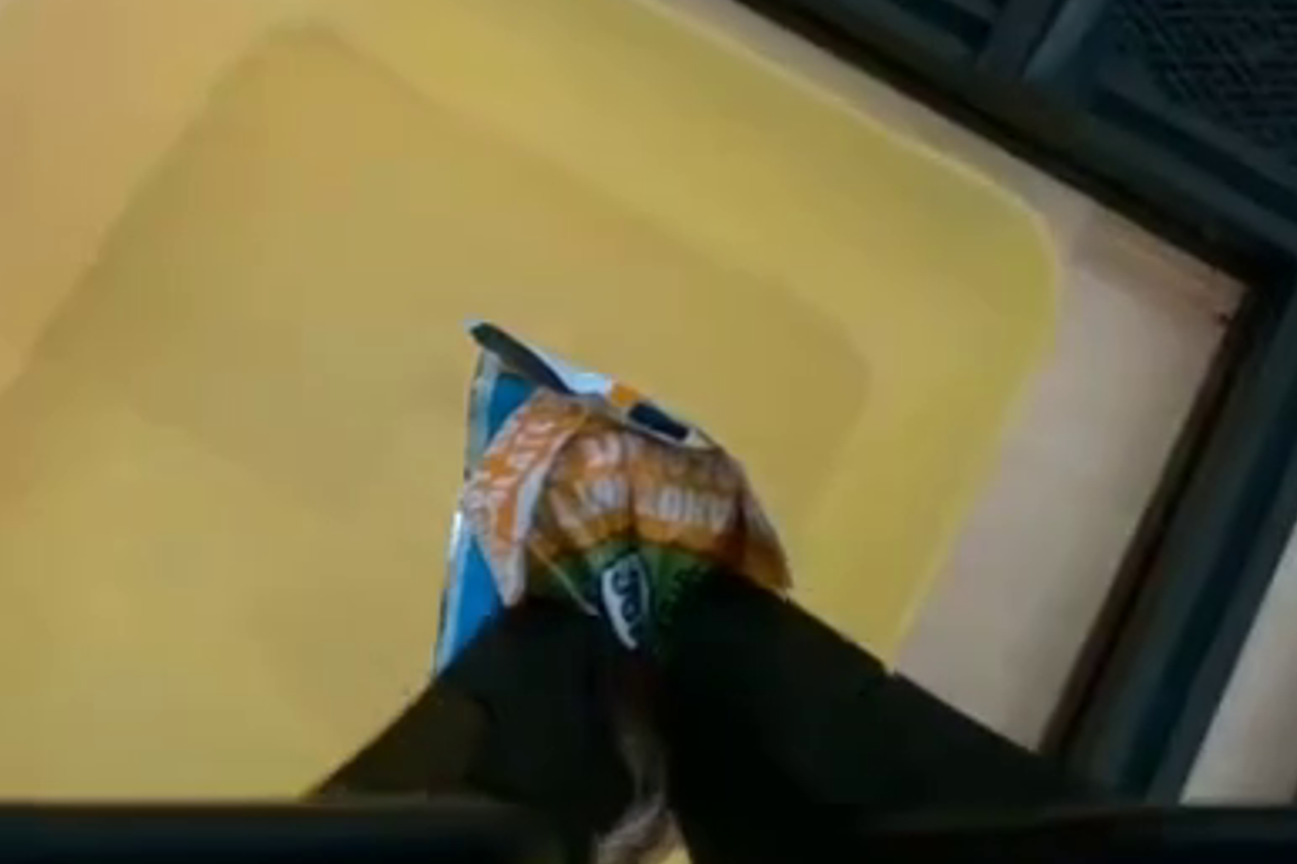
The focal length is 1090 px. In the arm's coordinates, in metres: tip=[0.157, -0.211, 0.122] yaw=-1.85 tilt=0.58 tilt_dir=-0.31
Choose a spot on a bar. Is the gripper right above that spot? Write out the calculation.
Bar: at (603, 590)
Spot straight below the gripper: (554, 610)
Error right in the picture ~ -0.005 m, after correcting for the viewing angle (in raw pixels, the point is right of the landing spot)
Error up in the picture ~ -0.002 m
Picture right, in the arm's axes = (cos(yaw), sin(yaw)) = (cos(-1.85), sin(-1.85)) = (-0.276, -0.961)
Picture up, in the arm's axes = (-sin(yaw), cos(yaw)) = (0.961, -0.276)
Move = error right * picture right + error up * picture up = -0.005 * (-0.276, -0.961) + (-0.002) * (0.961, -0.276) = (-0.001, 0.005) m
Target = tip + move = (0.157, -0.211) + (-0.001, 0.005) = (0.156, -0.206) m
Distance to move = sqrt((-0.001)**2 + 0.005**2) = 0.005 m
Lined up (within 0.02 m)? 0.005 < 0.02, so yes
